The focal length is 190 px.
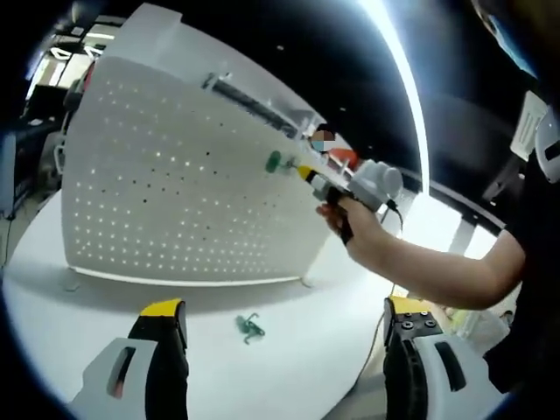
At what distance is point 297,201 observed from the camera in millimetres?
449

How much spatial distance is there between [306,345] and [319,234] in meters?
0.34

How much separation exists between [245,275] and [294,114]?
3.26 metres

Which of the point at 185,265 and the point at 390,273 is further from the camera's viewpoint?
the point at 185,265

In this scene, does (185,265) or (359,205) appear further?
(185,265)

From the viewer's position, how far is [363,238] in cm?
24.0

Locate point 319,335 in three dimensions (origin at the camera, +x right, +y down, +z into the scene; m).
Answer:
(0.092, 0.302, 0.388)

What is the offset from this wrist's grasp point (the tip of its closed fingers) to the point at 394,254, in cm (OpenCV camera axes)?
(14.8, 0.1, 8.4)

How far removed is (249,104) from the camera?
227.9cm

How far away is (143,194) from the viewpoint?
23.0 centimetres

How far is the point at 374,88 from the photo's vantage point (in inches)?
79.60

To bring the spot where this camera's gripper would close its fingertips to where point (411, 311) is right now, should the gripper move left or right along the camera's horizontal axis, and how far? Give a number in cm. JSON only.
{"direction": "right", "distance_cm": 7.6}

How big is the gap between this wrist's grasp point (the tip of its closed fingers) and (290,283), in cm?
49.8

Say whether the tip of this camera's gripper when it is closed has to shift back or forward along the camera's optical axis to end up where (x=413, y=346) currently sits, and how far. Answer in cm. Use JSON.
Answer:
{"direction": "back", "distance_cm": 7.4}

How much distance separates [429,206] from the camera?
402.4cm

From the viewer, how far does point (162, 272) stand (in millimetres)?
305

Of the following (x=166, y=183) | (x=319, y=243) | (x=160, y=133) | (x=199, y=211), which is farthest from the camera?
(x=319, y=243)

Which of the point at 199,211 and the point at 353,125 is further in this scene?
the point at 353,125

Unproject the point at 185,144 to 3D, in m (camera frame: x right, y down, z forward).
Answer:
(-0.148, -0.106, 0.243)

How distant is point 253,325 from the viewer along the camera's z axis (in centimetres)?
32.5

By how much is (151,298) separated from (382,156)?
4.88 meters

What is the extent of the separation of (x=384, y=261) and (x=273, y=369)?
26.7cm

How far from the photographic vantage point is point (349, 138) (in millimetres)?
3917

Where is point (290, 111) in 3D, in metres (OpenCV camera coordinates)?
(0.141, -1.857, 2.999)

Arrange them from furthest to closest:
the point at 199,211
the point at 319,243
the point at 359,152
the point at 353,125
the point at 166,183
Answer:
the point at 359,152
the point at 353,125
the point at 319,243
the point at 199,211
the point at 166,183

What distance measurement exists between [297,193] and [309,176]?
109 millimetres

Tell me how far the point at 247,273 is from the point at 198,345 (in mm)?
241
